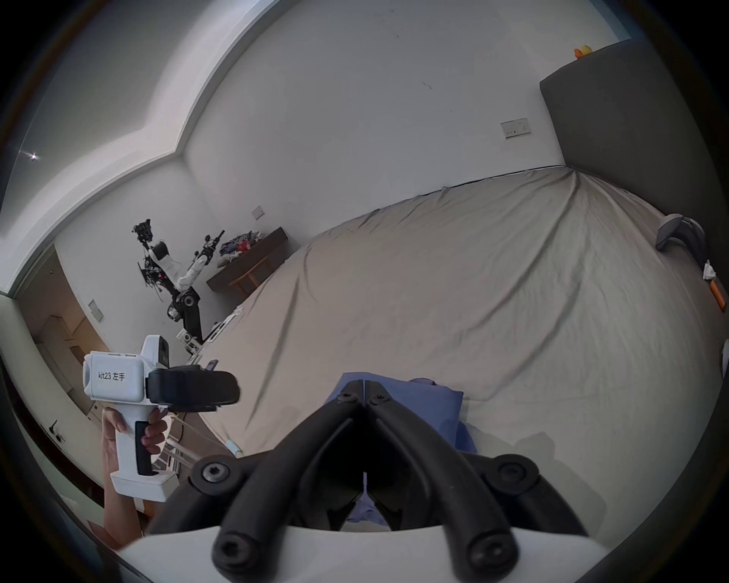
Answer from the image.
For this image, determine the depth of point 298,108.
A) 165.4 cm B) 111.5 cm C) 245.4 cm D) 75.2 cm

B

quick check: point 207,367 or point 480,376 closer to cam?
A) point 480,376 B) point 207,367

A

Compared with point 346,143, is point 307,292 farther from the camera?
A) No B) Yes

A

